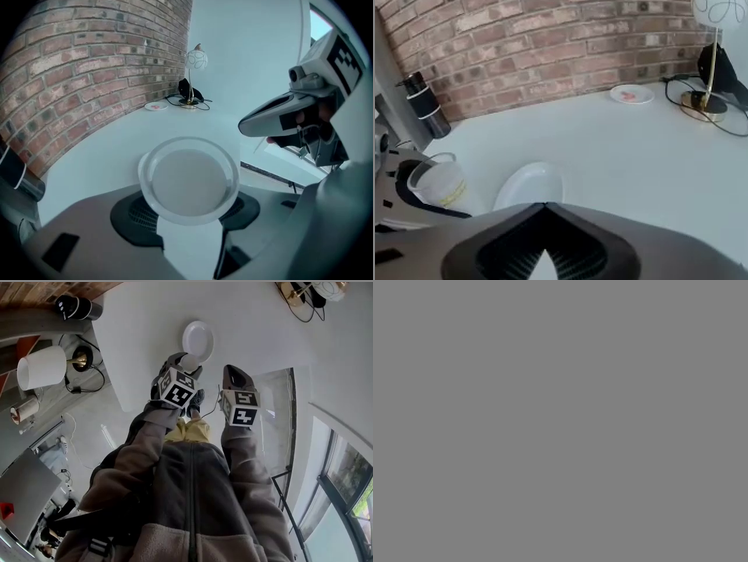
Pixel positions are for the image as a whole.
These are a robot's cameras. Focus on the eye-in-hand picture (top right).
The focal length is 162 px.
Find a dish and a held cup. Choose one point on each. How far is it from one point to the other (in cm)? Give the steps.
Dish: at (532, 183), depth ≈ 31.0 cm
Held cup: at (439, 180), depth ≈ 13.0 cm
Offset in the image plane ≈ 9.7 cm
Depth offset = 31.0 - 13.0 = 18.0 cm
Distance = √(offset in the image plane² + depth offset²) = √(9.7² + 18.0²) = 20.4 cm
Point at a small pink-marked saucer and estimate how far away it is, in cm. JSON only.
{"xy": [630, 94], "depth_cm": 51.4}
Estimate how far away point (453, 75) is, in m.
0.54
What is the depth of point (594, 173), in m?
0.31
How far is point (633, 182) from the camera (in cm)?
26.8
